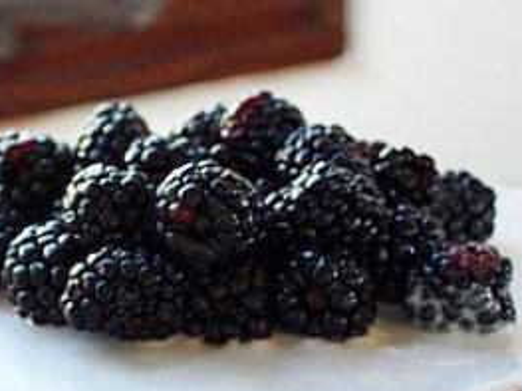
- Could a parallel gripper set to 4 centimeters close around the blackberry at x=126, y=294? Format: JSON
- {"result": true}
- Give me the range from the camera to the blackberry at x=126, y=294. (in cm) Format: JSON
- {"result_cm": 64.1}
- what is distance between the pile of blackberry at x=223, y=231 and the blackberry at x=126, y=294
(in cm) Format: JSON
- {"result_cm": 2.7}
